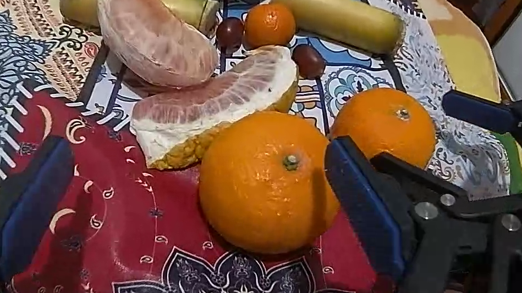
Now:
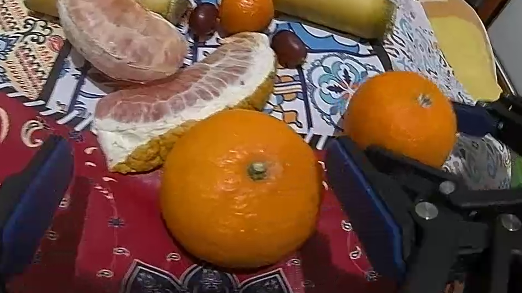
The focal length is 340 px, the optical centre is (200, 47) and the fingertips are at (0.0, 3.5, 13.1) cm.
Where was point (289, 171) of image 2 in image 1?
[316, 163]
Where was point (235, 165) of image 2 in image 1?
[272, 156]
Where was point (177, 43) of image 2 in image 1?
[210, 53]
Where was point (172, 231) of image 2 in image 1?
[209, 220]
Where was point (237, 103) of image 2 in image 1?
[265, 108]
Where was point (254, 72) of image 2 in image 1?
[279, 80]
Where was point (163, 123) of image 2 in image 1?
[199, 124]
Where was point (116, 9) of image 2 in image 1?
[155, 20]
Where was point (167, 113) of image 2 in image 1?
[202, 115]
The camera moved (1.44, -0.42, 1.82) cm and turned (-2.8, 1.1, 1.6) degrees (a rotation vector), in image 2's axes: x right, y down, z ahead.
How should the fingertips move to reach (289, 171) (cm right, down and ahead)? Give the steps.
In image 1: (316, 163)
Lens distortion: large, but it has little effect on this depth
With the camera's turn undone = (316, 163) rotated by (2.8, -1.1, -1.6) degrees = (310, 141)
Shift in y = 141 - 171 = -30 px
Pixels from centre = 141 - 47 = 94 px
Depth = (focal length * move down - pixels from centre * move ahead) / shift = (340 * (-0.42) - 94 * 1.82) / (-30) = (-142.8 - 171.08) / (-30) = -313.88 / (-30) = 10.5 cm
Right of the camera: about 3.0 cm
Down from the camera: about 4.1 cm
Offset = (right, down, depth) - fingertips = (3.0, 4.1, 10.5) - (0.0, 3.5, 13.1) = (3.0, 0.6, -2.6) cm
Between the fingers? maybe
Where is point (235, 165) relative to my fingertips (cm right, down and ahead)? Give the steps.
In image 1: (272, 156)
Lens distortion: small
With the camera's turn undone = (272, 156) rotated by (2.8, -1.1, -1.6) degrees = (267, 136)
Shift in x = 267 - 235 = 32 px
Pixels from centre = 267 - 200 = 67 px
Depth = (focal length * move right - pixels from centre * move ahead) / shift = (340 * 1.44 - 67 * 1.82) / 32 = (489.6 - 121.94) / 32 = 367.66 / 32 = 11.5 cm
Right of the camera: about 1.3 cm
Down from the camera: about 4.2 cm
Offset = (right, down, depth) - fingertips = (1.3, 4.2, 11.5) - (0.0, 3.5, 13.1) = (1.3, 0.7, -1.6) cm
Between the fingers? yes
